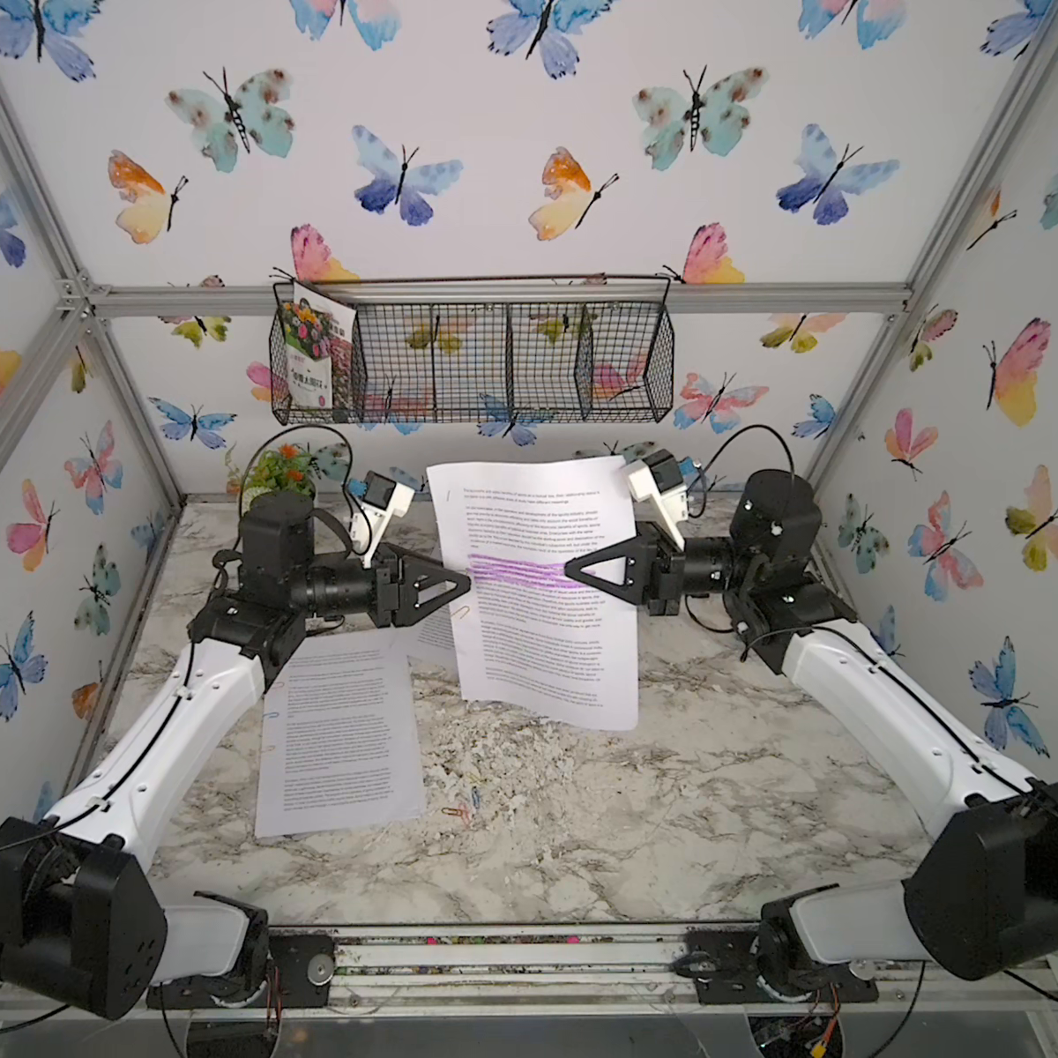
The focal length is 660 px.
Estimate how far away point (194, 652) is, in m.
0.526
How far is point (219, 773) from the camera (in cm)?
90.5
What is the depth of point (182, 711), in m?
0.495
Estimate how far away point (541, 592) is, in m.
0.686
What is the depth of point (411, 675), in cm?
100.0
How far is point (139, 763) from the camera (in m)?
0.458
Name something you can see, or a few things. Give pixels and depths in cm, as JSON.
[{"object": "colourful seed packet booklet", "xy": [310, 341], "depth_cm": 91.6}, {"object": "black wire basket", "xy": [411, 351], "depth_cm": 100.1}]
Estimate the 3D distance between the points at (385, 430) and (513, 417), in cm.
22.4
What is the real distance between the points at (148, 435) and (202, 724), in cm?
79.4
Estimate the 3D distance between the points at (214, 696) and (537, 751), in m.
0.532
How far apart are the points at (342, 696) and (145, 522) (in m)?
0.525
